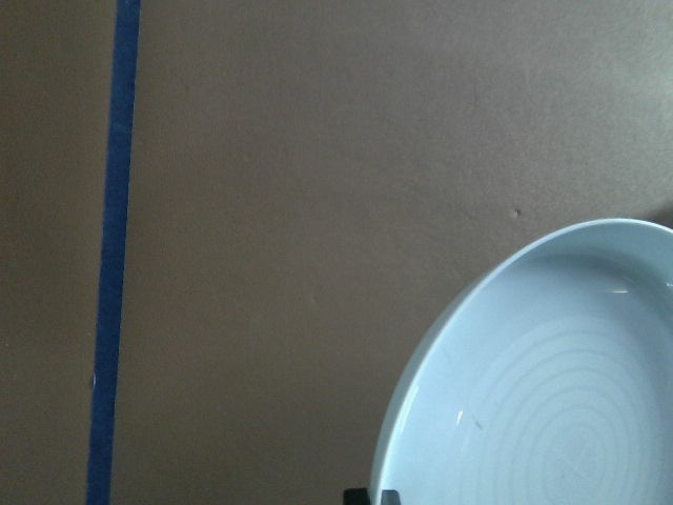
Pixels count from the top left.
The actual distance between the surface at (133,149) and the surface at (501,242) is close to 0.199m.
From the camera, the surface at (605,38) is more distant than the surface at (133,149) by 0.071m.
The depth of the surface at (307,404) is 0.254m.
